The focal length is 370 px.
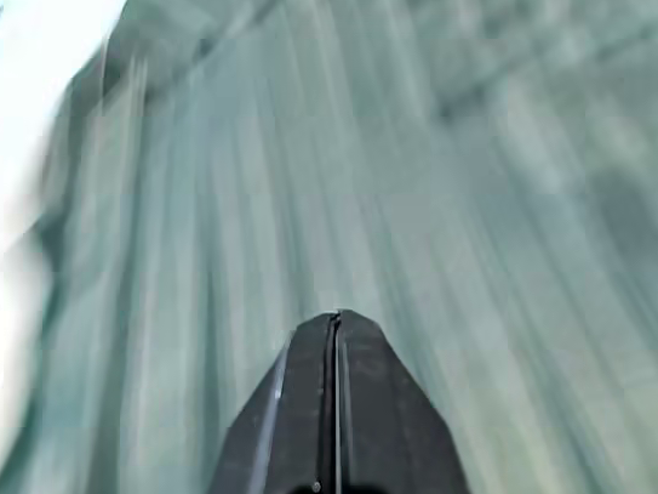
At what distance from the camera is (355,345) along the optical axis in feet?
0.235

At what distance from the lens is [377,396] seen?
61 mm

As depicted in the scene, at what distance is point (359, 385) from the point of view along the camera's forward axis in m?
0.063

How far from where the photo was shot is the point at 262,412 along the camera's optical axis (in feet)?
0.201

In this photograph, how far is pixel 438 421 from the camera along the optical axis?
0.194ft

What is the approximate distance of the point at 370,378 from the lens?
0.212 feet

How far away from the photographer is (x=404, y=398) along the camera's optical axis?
6.1 cm

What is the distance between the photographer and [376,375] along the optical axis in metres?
0.065

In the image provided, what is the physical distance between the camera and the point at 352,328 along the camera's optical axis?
7.7 cm

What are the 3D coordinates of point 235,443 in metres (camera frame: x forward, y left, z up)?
(0.058, 0.015, -0.032)
